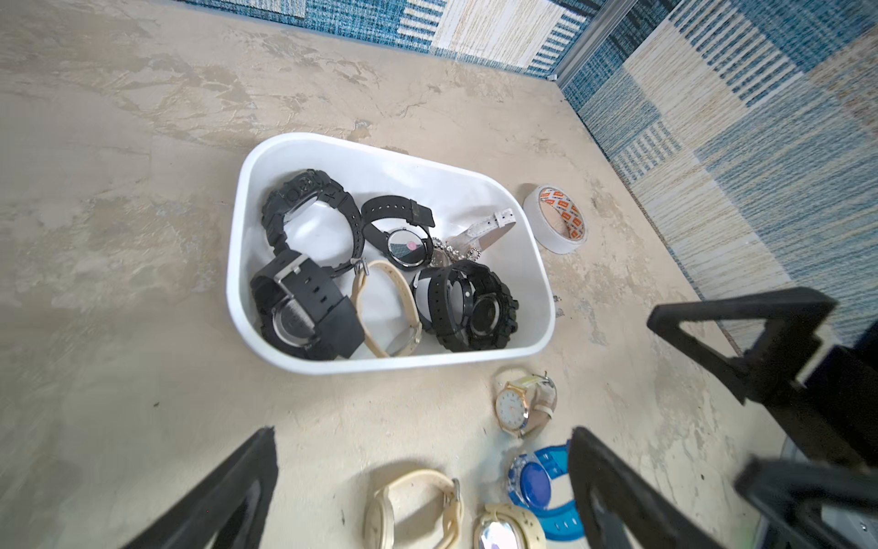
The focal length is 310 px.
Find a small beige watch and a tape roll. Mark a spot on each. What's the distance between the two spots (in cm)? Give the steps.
Small beige watch: at (526, 403), depth ≈ 24.8 cm
Tape roll: at (559, 243), depth ≈ 38.6 cm
Offset across the image ≈ 15.8 cm
Depth offset = 38.6 − 24.8 = 13.8 cm
Straight-line distance = √(offset across the image² + depth offset²) = √(15.8² + 13.8²) = 21.0 cm
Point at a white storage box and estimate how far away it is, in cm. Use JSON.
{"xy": [461, 195], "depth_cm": 30.8}
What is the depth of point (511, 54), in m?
0.576
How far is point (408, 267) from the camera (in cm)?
28.2
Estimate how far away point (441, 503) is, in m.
0.217
